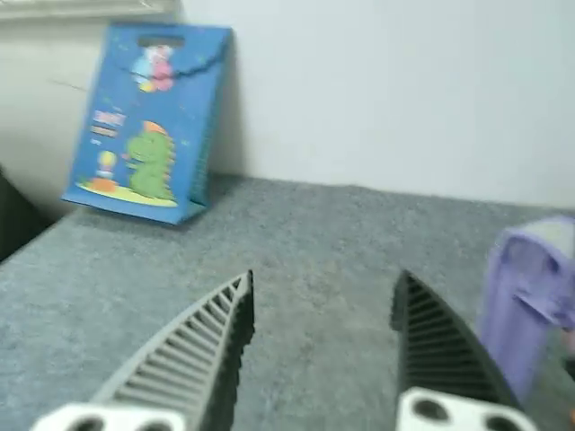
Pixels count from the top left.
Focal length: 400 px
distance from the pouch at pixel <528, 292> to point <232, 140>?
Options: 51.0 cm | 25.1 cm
51.0 cm
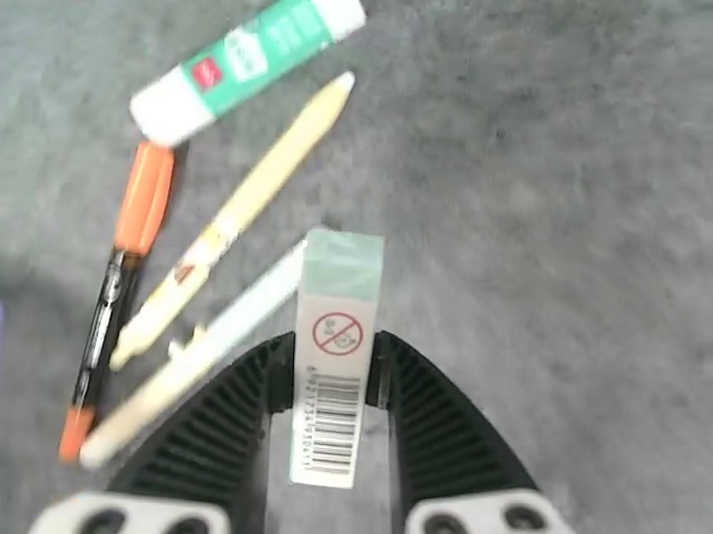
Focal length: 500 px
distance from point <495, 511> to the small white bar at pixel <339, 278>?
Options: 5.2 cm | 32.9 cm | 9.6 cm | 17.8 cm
5.2 cm
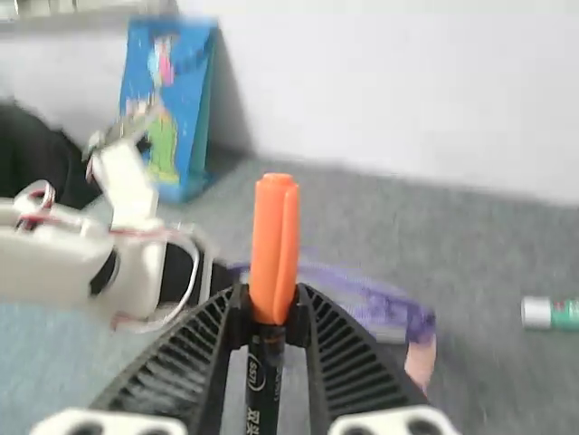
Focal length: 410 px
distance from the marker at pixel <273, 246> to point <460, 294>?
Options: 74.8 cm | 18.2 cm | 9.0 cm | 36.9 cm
36.9 cm
